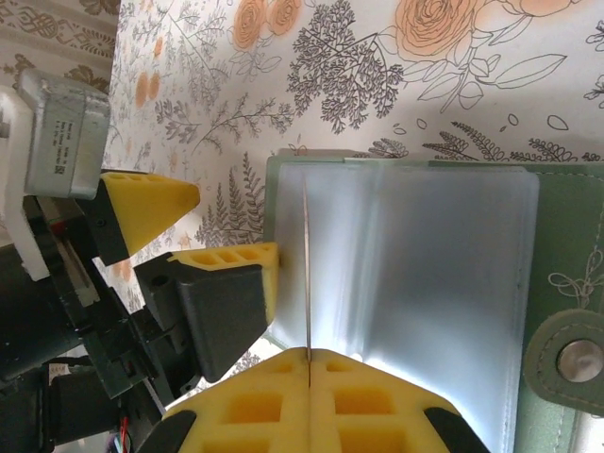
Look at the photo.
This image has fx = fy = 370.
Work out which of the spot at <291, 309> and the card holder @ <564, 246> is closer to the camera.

The card holder @ <564, 246>

